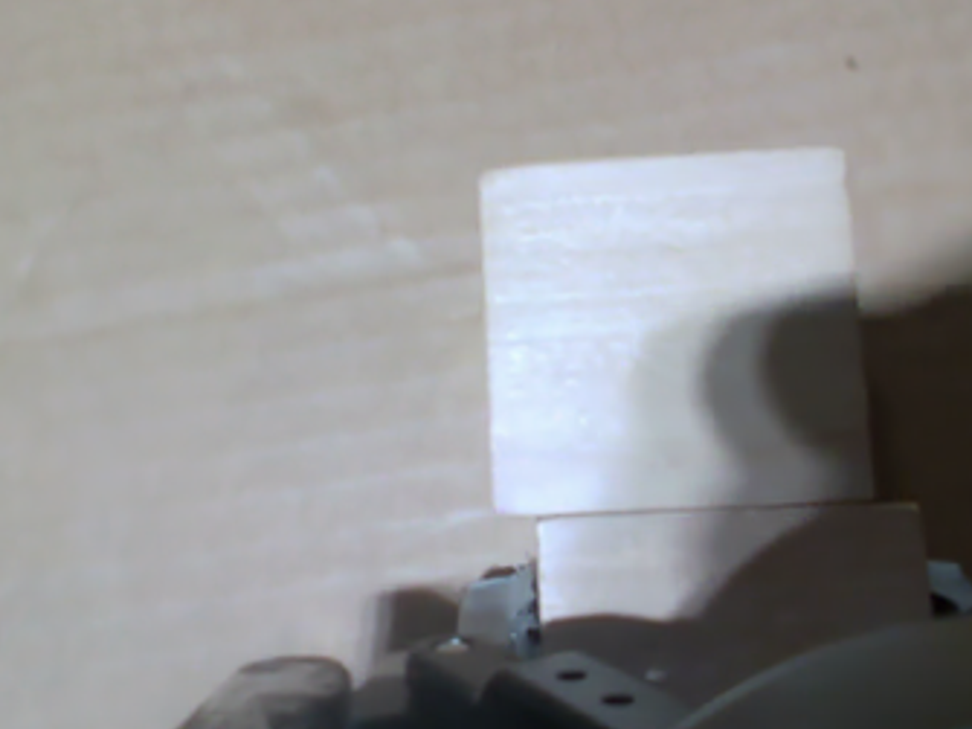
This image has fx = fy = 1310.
distance camera to the wooden block seen at (x=668, y=262): 17 cm.
